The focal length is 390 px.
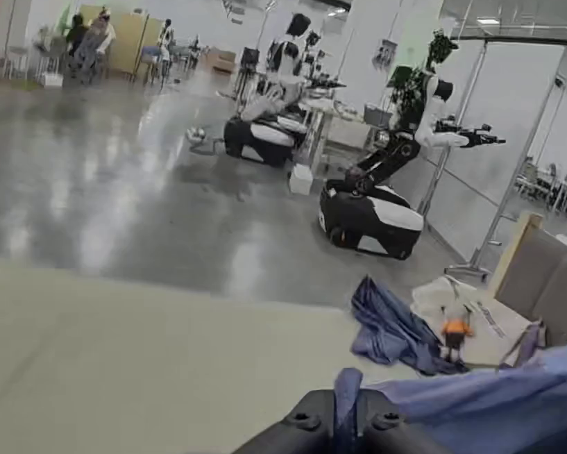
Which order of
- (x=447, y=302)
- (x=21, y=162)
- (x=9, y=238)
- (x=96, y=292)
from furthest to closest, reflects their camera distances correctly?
(x=21, y=162) > (x=9, y=238) > (x=447, y=302) > (x=96, y=292)

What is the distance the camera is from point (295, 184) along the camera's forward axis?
3457 mm

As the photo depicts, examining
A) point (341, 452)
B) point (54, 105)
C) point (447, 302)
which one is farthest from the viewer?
point (54, 105)

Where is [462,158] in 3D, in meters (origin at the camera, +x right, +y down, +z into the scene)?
(1.476, -0.576, 3.011)

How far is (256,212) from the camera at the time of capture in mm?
2787

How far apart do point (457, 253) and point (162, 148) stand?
2831mm

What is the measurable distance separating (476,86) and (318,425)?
348.1cm

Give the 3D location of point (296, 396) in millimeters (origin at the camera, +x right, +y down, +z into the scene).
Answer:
(17, 309, 679)

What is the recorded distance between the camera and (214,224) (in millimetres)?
2439

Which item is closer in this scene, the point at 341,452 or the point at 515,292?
the point at 341,452

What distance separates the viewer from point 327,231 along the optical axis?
8.589 feet

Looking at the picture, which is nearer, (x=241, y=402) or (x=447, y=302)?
(x=241, y=402)

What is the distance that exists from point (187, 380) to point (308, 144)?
4.194 meters

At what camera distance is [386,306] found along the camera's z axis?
0.937 meters

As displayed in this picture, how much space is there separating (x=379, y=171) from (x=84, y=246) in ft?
6.051

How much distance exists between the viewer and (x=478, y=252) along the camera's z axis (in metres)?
2.631

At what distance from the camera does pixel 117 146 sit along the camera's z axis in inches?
133.54

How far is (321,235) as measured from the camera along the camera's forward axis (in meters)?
2.688

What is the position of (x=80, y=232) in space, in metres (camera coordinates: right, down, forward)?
(-1.075, 0.028, 1.925)

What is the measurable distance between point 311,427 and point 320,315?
2.923 ft

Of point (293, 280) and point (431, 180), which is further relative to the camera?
point (431, 180)

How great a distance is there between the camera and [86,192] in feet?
7.796

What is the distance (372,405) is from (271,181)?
138.11 inches
